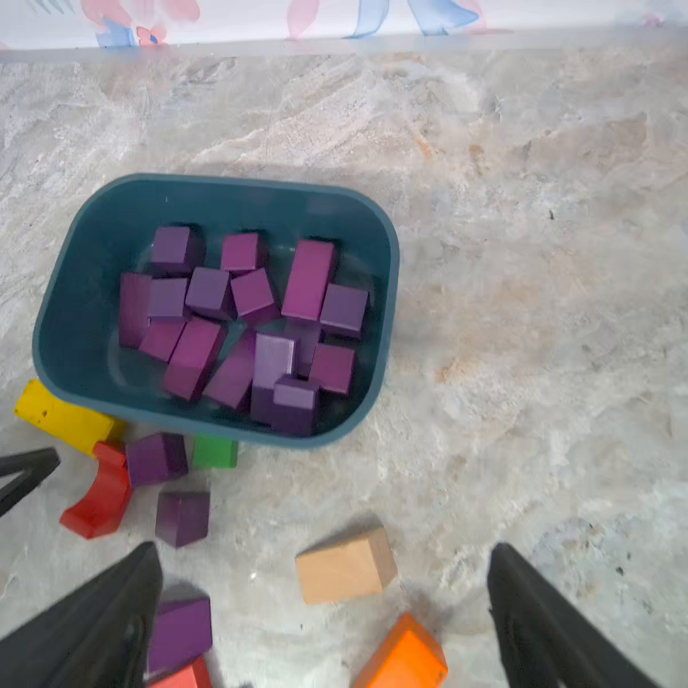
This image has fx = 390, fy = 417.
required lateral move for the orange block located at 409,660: right
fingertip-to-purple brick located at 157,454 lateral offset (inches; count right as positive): -4.8
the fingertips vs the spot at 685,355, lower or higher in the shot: lower
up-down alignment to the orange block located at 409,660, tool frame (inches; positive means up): -6.3
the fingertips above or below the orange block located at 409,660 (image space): above
